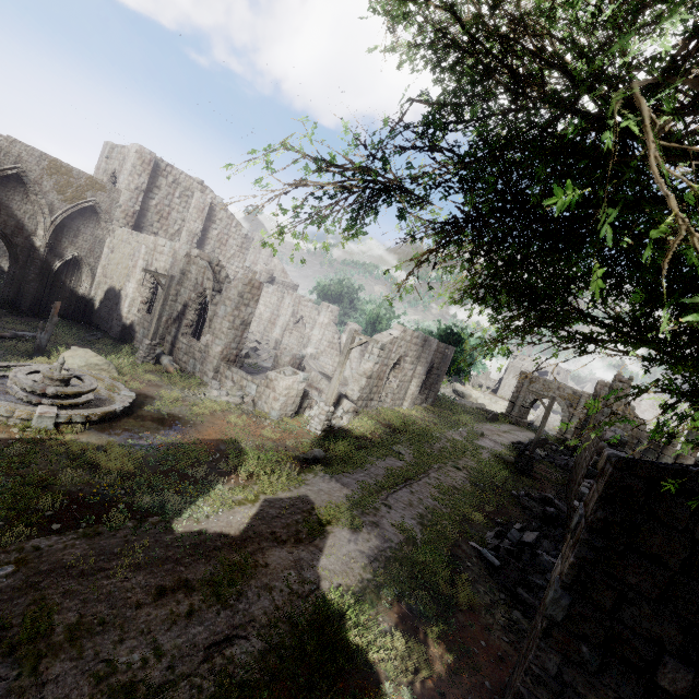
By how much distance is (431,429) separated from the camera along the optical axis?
23.0 meters

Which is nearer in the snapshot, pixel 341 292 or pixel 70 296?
pixel 70 296

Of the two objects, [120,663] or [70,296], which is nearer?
[120,663]

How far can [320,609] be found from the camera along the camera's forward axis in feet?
19.2

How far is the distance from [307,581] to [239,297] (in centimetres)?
1345

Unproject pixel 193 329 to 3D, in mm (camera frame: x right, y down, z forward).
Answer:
(-9045, -1174, 20312)

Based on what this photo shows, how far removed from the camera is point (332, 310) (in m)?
32.2

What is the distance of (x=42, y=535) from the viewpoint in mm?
5965

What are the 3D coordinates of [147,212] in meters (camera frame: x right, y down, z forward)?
(-15.51, -10.55, 26.91)

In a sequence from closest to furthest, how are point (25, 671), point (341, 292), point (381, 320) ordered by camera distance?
1. point (25, 671)
2. point (381, 320)
3. point (341, 292)

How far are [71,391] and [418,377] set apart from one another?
21479 millimetres

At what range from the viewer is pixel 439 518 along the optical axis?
36.7 feet

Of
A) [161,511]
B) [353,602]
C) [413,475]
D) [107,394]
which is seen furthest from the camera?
[413,475]

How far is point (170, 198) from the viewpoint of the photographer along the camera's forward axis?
91.3ft

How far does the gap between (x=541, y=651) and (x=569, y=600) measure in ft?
2.78

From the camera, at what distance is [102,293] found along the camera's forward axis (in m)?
25.4

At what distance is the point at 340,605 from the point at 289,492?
146 inches

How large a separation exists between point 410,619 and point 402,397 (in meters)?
19.9

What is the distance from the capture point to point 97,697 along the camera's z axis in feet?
13.4

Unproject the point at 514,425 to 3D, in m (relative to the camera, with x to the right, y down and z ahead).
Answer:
(17.78, 8.16, 37.56)

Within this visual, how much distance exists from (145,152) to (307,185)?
29.0m

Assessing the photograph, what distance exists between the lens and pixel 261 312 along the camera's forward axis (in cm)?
3694

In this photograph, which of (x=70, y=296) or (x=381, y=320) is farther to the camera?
(x=381, y=320)
